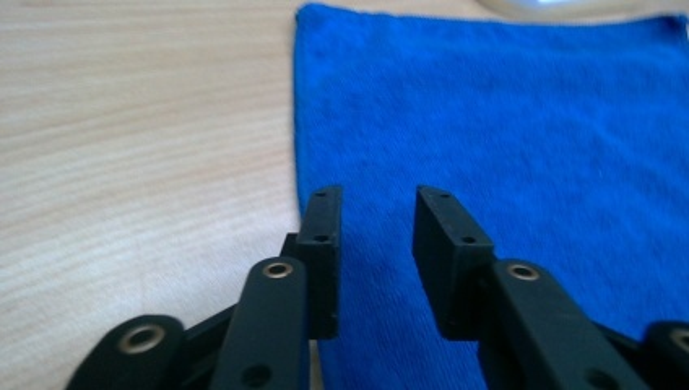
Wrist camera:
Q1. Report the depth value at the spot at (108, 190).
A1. 14.0 cm.

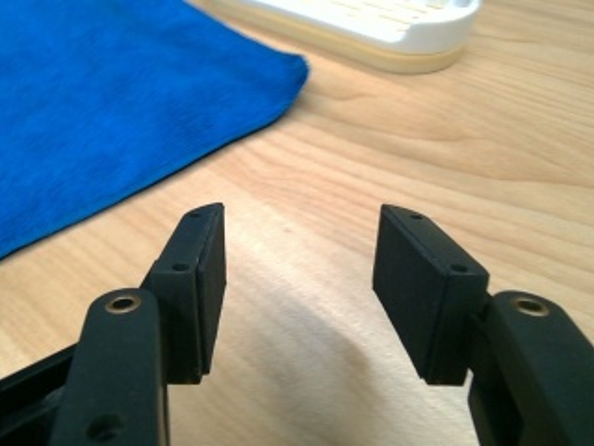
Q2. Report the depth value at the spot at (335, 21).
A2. 20.9 cm.

